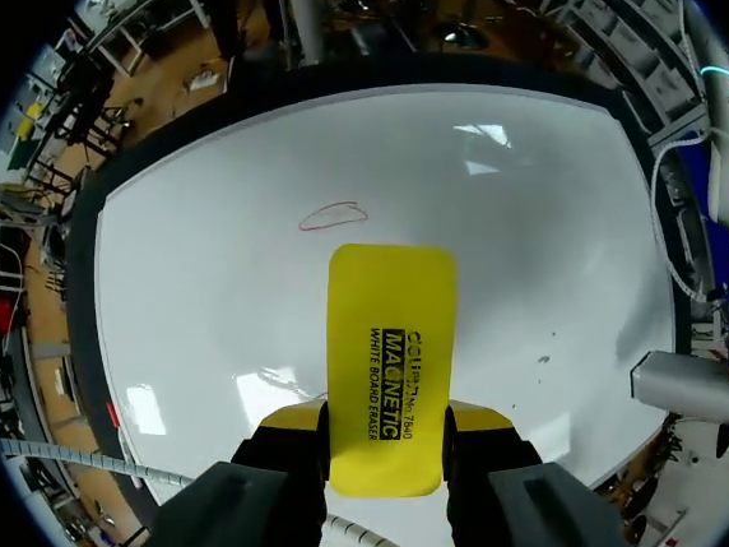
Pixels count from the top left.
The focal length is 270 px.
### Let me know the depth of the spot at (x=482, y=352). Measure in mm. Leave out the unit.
222

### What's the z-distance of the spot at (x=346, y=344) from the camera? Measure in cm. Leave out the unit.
8.9

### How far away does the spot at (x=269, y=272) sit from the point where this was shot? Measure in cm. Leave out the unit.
24.0

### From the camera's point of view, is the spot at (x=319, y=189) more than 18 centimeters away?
yes

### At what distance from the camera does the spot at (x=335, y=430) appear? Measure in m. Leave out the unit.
0.084

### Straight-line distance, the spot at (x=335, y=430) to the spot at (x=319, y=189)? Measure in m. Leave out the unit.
0.216

